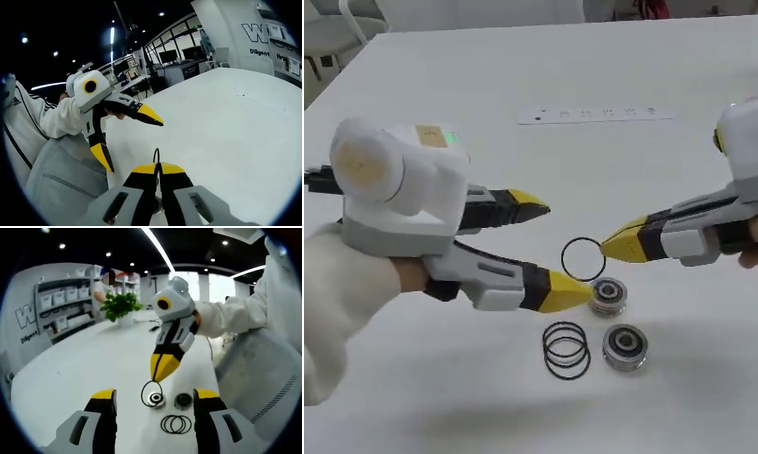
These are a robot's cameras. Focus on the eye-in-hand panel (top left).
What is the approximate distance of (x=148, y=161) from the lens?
232 mm

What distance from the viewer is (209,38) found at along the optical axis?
156.4cm

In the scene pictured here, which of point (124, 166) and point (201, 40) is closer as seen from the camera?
point (124, 166)

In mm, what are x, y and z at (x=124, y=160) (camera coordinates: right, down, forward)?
(-92, 129, 257)

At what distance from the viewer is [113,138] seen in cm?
37.0

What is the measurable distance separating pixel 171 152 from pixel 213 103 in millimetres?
252

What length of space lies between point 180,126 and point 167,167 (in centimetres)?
22.5

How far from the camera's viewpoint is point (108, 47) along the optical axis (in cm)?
321.8

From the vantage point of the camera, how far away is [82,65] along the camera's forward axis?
3386mm

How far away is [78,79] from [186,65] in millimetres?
2162

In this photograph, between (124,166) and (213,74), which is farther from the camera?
(213,74)

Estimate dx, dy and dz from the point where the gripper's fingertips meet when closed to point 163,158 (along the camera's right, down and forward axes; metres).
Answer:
(0.013, 0.042, 0.100)

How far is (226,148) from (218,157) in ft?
0.10

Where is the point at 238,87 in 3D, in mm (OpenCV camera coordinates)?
(429, -150, 373)

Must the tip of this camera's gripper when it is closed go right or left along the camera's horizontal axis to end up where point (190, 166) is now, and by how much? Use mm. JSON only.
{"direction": "right", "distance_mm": 68}

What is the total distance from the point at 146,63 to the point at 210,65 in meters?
1.91

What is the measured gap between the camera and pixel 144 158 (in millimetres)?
242

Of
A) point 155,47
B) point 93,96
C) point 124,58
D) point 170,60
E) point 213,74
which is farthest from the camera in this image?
point 124,58

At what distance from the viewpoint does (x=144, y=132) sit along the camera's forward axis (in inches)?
13.55

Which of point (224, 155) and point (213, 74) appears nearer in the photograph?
point (224, 155)

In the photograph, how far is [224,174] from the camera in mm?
132

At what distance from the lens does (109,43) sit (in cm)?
294.2

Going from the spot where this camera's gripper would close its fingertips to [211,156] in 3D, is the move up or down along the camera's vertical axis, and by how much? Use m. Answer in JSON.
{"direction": "down", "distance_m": 0.027}

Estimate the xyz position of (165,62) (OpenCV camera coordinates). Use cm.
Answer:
(24.6, -146.1, 242.8)

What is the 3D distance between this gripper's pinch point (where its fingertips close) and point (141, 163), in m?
0.13

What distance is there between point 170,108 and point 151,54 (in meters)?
5.47

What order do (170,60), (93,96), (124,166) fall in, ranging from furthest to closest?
(170,60) > (124,166) > (93,96)
